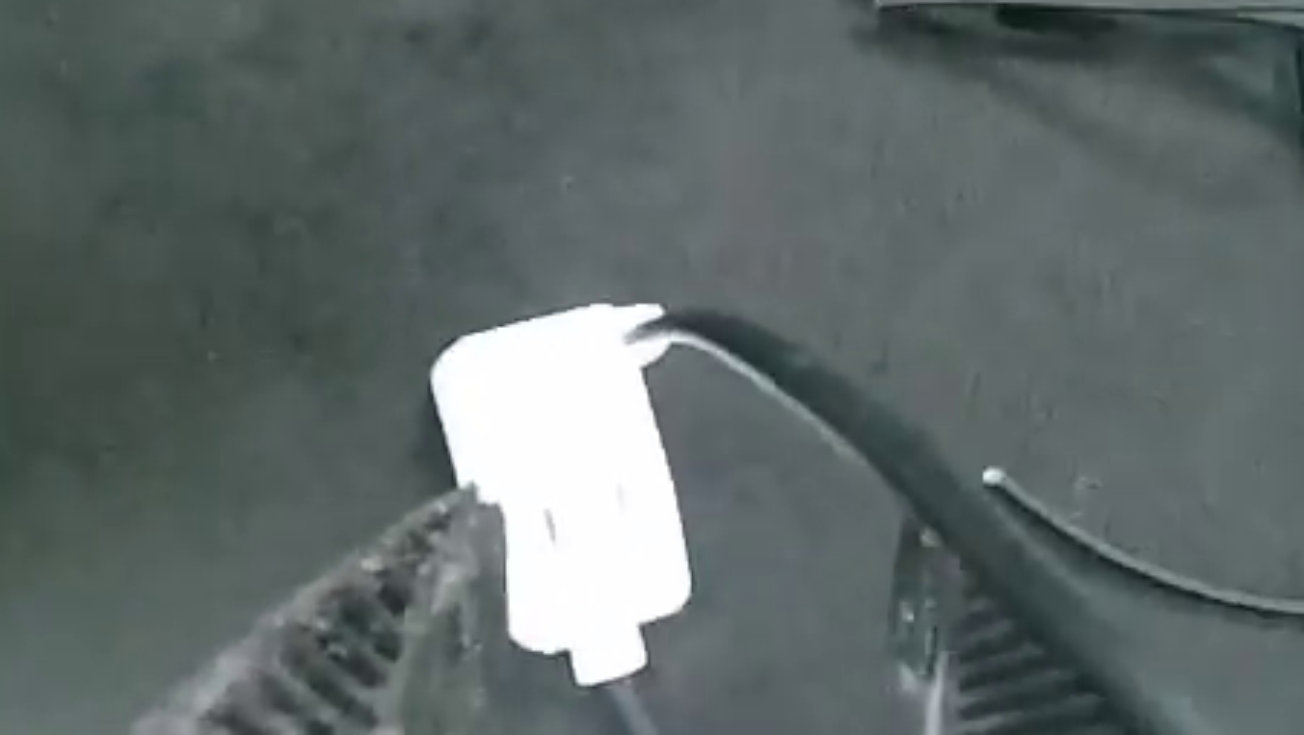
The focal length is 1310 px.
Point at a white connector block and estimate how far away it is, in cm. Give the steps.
Pixel: (542, 400)
Opposite edges: (541, 320), (585, 685)
Size in the image = √((585 - 541)² + (685 - 320)²) = 368 px
Actual size ≈ 5.9 cm
Distance = focal length × actual size / size in the image = 1310 × 5.9 / 368 = 21.0 cm
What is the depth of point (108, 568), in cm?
19.9
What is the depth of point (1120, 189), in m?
0.265
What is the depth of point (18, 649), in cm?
19.3
